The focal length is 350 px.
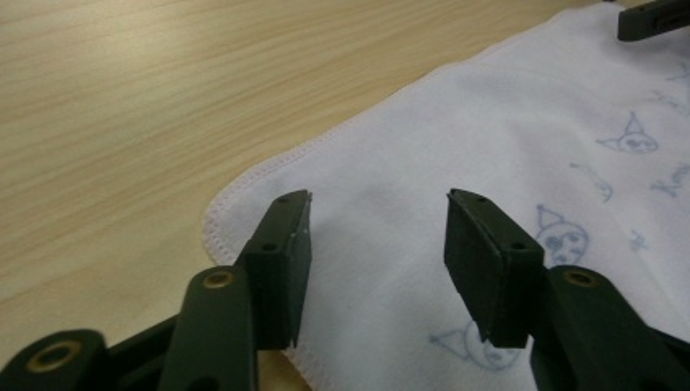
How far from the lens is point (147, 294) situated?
107 millimetres

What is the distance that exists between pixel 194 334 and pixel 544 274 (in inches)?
2.54

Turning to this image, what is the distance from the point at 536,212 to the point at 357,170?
0.080 meters

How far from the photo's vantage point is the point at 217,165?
134 millimetres

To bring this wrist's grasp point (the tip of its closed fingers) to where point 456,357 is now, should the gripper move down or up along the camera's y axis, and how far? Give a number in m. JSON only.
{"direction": "down", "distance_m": 0.037}

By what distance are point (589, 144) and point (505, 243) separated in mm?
149

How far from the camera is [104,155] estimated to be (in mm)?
125

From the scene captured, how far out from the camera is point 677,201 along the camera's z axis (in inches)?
6.78

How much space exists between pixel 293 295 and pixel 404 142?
10.0 centimetres

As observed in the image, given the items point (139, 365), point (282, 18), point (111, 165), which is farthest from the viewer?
point (282, 18)

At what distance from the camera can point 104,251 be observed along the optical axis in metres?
0.110

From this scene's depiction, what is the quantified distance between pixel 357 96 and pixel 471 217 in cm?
10.6

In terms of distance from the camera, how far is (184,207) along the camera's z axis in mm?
123

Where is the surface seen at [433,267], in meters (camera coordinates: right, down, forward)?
(0.028, 0.022, 0.110)

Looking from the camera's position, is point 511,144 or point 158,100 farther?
point 511,144

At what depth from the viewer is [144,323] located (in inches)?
4.05

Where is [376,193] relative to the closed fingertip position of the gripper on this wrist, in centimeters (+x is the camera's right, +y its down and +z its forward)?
(0.2, -0.8, 1.7)

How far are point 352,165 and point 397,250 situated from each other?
4.0 cm

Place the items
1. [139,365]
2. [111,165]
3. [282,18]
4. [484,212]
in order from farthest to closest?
[282,18]
[111,165]
[484,212]
[139,365]

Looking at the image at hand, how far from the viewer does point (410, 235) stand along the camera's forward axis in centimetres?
12.0

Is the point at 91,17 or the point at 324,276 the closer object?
the point at 324,276

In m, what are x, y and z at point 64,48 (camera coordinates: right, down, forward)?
(-0.115, -0.060, 0.143)

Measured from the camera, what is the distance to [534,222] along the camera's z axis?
0.479ft

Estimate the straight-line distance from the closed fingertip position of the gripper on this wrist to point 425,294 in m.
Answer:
0.027

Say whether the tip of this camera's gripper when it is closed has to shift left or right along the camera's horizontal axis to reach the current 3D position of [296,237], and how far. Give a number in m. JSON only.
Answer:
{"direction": "left", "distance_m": 0.021}

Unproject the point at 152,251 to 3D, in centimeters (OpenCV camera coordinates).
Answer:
(-6.2, 1.8, 11.3)
